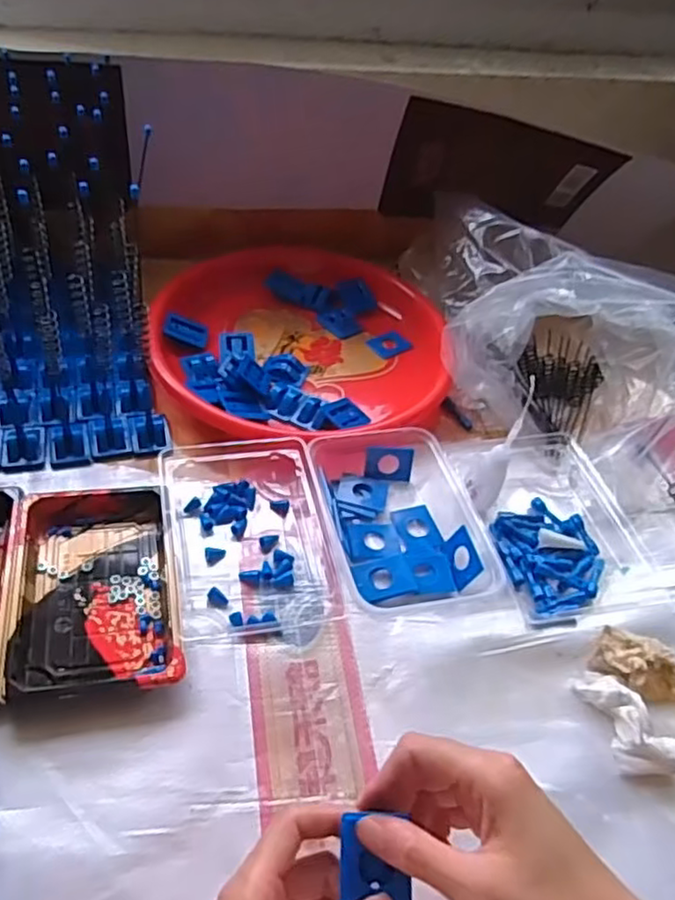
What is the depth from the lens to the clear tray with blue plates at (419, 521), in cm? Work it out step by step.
Edges: (375, 432), (436, 615)
Actual span across the line of sight: about 15.2 cm
Span in the image = sqrt((436 - 375)^2 + (615 - 432)^2) = 193 px
Focal length: about 670 px
Distance = focal length * actual span / span in the image = 670 * 15.2 / 193 = 52.8 cm
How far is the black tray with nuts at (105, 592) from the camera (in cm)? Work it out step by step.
Edges: (93, 491), (93, 684)
Actual span across the line of sight: about 13.6 cm
Span in the image = 684 - 491 = 193 px
Distance = focal length * actual span / span in the image = 670 * 13.6 / 193 = 47.2 cm
